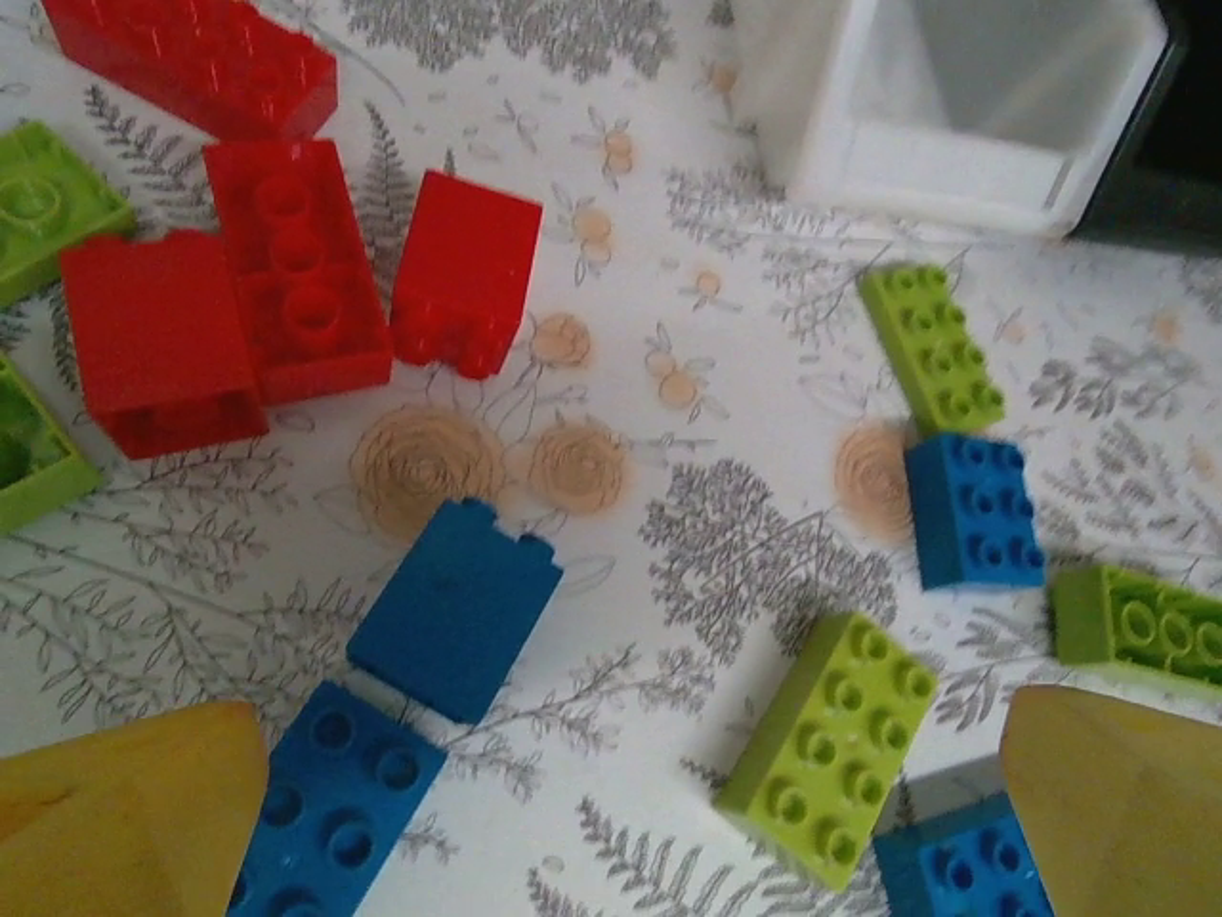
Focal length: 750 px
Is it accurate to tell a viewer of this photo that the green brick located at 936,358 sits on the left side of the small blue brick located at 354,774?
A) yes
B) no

B) no

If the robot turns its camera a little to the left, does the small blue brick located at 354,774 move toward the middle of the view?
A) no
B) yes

B) yes

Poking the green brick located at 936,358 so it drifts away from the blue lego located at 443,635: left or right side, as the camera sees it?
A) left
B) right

A) left

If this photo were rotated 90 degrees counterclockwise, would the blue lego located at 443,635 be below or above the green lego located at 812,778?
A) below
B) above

A) below

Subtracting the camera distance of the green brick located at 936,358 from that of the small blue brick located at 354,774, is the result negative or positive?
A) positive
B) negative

B) negative

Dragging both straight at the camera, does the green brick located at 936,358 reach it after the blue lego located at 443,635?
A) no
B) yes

B) yes

